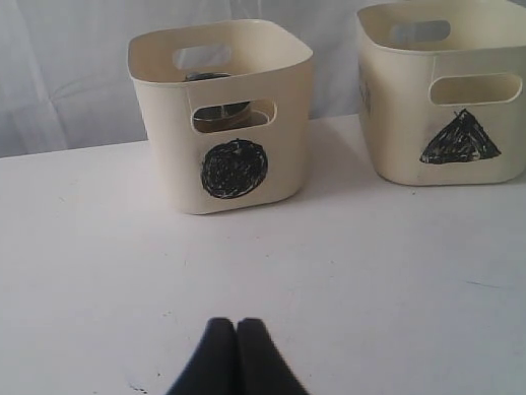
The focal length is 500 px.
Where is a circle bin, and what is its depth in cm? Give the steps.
Position in the image: (241, 159)
Opposite edges: (145, 127), (309, 104)
Apparent size = sqrt((309 - 145)^2 + (127 - 104)^2) = 166 px
Physical size ≈ 15.9 cm
Distance = focal length * physical size / apparent size = 500 * 15.9 / 166 = 47.9 cm
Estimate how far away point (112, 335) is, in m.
0.385
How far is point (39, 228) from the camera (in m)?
0.537
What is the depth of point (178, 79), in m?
0.668
